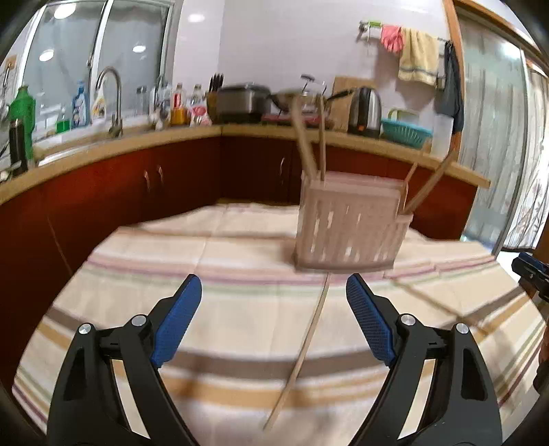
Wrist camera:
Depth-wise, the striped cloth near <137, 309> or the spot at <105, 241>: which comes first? the striped cloth near <137, 309>
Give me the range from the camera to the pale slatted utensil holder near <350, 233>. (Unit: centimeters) approximately 28.8 centimeters
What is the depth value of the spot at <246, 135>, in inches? approximately 32.9 inches
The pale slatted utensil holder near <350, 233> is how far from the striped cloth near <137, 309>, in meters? approximately 0.317 meters
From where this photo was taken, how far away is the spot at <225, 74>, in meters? approximately 1.337 meters
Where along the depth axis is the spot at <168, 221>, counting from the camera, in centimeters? approximately 47.5 centimeters
